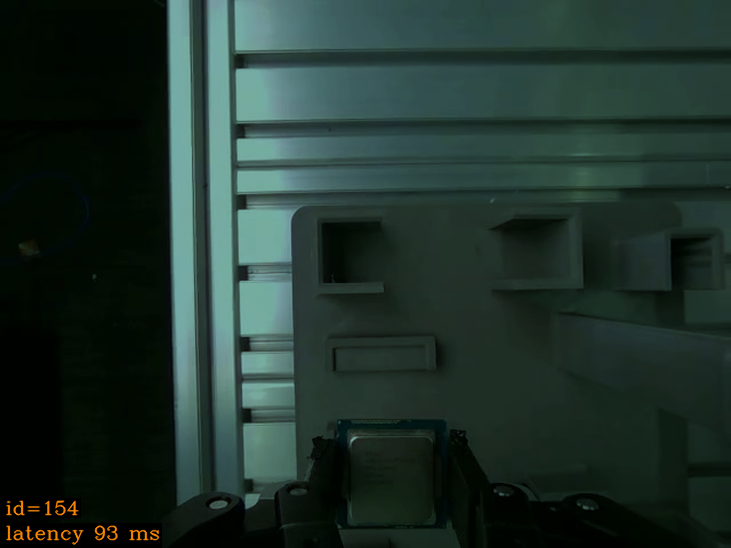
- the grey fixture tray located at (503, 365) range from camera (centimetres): 24.7
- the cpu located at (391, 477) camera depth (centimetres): 15.2
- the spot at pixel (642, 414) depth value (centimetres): 24.9
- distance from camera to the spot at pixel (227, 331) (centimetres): 25.1
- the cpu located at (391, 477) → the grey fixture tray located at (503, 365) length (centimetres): 11.8
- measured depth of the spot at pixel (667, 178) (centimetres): 25.7
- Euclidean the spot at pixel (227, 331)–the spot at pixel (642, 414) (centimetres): 23.6
